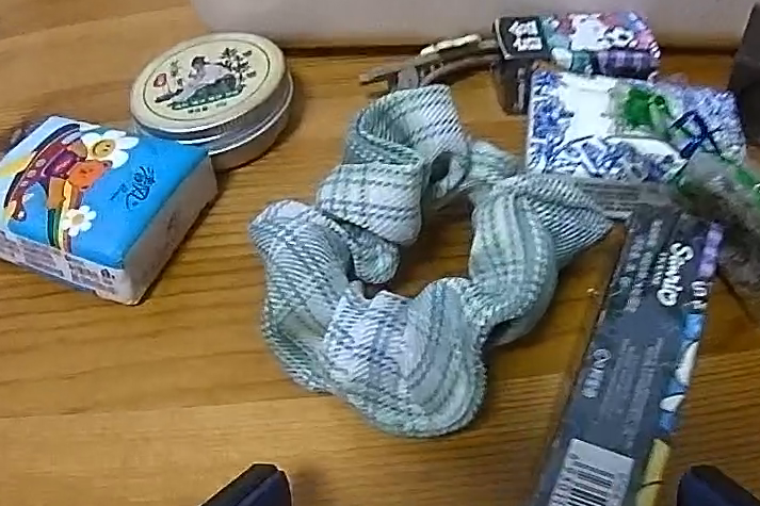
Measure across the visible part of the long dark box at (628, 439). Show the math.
Physical size ≈ 2.4 cm
Edges: (561, 415), (670, 455)
Apparent size = √((670 - 561)² + (455 - 415)²) = 116 px
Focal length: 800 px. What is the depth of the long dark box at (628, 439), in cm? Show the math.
Depth = focal length · physical size / apparent size = 800 · 2.4 / 116 = 16.6 cm
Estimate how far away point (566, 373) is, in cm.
18.7
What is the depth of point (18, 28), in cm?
30.3
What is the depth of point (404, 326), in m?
0.178
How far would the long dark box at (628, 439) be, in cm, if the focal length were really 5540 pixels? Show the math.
Depth = focal length · physical size / apparent size = 5540 · 2.4 / 116 = 114.6 cm
